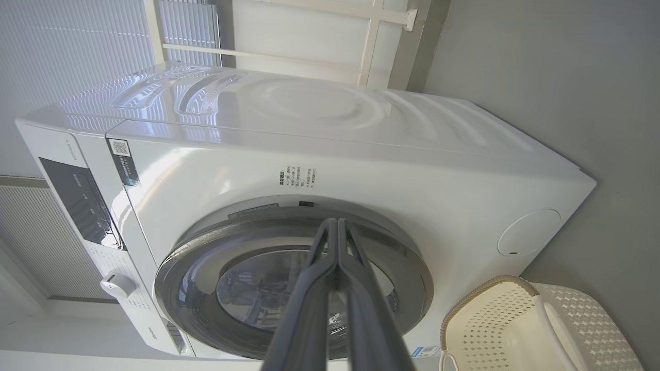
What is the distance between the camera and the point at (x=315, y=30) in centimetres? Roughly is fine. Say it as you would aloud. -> Eighty-nine centimetres
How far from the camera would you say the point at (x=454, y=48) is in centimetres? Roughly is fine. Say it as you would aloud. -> Seventy-two centimetres
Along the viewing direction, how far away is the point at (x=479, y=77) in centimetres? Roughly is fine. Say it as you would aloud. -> Sixty-one centimetres
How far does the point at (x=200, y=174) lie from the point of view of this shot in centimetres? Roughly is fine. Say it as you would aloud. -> Twenty-eight centimetres
